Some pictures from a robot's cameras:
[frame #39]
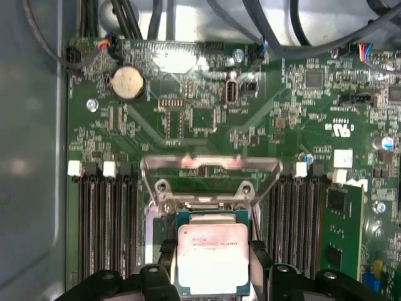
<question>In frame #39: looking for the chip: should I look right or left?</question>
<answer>right</answer>
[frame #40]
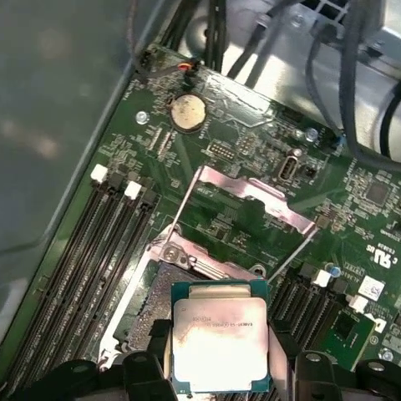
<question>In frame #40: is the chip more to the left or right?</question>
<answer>right</answer>
